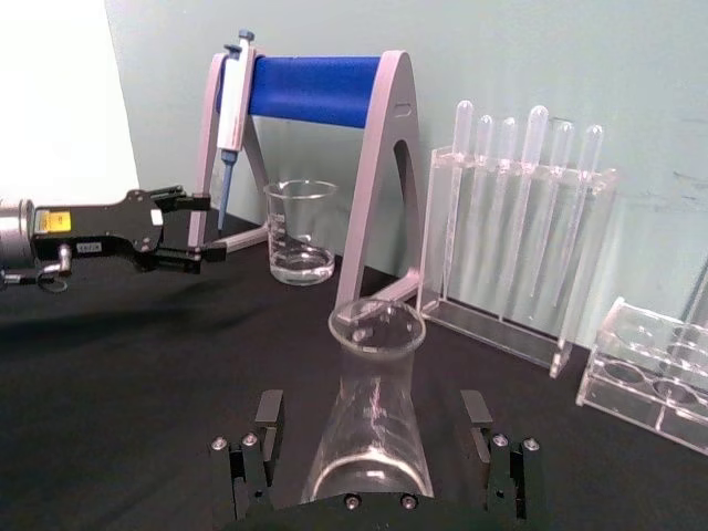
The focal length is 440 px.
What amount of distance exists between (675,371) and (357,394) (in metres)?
0.342

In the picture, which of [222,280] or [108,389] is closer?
[108,389]

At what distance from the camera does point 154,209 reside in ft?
1.295

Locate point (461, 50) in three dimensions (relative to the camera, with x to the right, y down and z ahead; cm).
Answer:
(11.3, -22.0, 44.2)

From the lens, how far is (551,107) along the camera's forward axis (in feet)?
1.315

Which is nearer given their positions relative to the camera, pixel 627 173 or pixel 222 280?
pixel 627 173

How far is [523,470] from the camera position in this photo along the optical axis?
0.422 ft

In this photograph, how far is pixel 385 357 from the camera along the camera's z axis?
0.601ft

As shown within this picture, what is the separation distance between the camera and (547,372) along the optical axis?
0.404m

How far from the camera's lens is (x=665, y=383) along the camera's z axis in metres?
0.363

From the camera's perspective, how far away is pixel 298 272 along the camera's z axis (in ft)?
1.816

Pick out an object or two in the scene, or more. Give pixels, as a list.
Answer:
- flask (372,443)

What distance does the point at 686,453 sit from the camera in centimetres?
31.9

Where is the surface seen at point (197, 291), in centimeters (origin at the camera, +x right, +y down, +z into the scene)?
(-18.8, 3.1, 53.2)

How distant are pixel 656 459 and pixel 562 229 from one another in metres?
0.208

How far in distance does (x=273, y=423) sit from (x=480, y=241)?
383 millimetres

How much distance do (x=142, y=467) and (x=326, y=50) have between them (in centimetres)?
50.3

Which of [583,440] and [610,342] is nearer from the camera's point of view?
[583,440]
